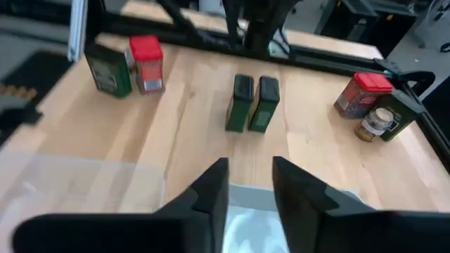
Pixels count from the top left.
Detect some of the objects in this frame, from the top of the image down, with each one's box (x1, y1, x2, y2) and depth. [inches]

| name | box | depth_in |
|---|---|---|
| black computer case | [314, 0, 377, 43] | 72.1 |
| black computer case | [365, 0, 417, 58] | 76.5 |
| red-capped spice container | [129, 36, 164, 94] | 14.4 |
| green tin | [85, 44, 131, 98] | 14.0 |
| red-capped spice container | [334, 73, 393, 119] | 16.3 |
| green tin | [226, 74, 254, 132] | 13.3 |
| green tin | [248, 76, 280, 133] | 13.6 |
| green tin | [378, 89, 423, 141] | 15.2 |
| small glass spice jar | [354, 108, 394, 142] | 15.7 |
| white plastic bin | [0, 150, 165, 253] | 11.3 |

